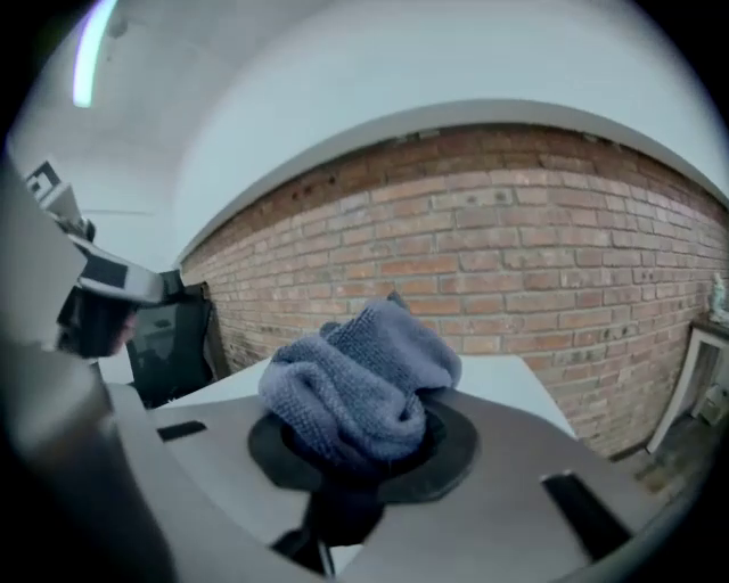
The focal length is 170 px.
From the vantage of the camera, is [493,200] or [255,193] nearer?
[493,200]

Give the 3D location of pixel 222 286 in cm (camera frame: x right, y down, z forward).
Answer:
(-102.7, -3.7, 100.6)

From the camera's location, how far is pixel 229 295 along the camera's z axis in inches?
38.06

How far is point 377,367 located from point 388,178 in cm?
58.3

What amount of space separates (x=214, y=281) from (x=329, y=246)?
1139 mm

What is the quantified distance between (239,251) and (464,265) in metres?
1.122

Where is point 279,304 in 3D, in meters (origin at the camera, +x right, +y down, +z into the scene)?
(-0.410, 0.061, 0.748)

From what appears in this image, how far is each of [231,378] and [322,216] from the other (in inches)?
24.72

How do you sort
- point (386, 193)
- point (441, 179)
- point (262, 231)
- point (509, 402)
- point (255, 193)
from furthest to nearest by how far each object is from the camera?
point (262, 231) → point (255, 193) → point (386, 193) → point (441, 179) → point (509, 402)

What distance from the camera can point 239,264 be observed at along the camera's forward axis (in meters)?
0.875

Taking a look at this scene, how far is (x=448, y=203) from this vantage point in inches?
17.20

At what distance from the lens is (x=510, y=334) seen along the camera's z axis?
0.400 m

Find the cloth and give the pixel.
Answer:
[362,383]

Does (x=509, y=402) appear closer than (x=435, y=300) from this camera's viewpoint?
Yes

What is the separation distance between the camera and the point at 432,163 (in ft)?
1.425

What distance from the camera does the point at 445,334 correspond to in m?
0.477

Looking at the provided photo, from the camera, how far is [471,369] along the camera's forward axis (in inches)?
15.50

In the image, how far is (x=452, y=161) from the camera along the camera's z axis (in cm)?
40.9
